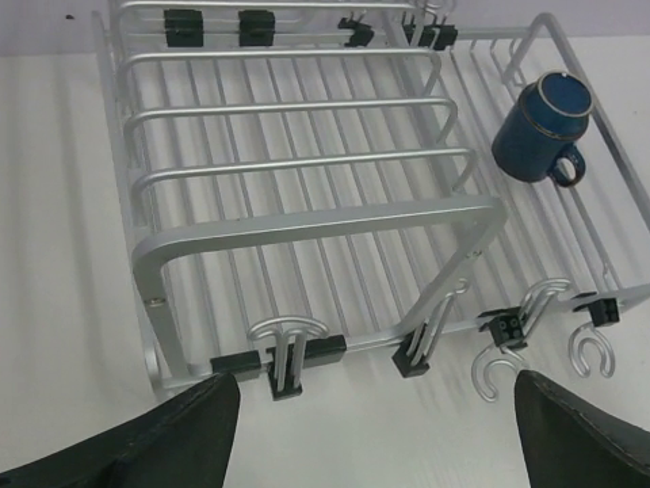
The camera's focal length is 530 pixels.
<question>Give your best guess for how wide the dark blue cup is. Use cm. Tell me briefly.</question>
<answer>Close to 6.8 centimeters.</answer>
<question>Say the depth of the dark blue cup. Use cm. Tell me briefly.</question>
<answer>42.8 centimeters or so.</answer>
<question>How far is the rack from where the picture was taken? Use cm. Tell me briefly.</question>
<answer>It's about 49.7 centimeters away.</answer>
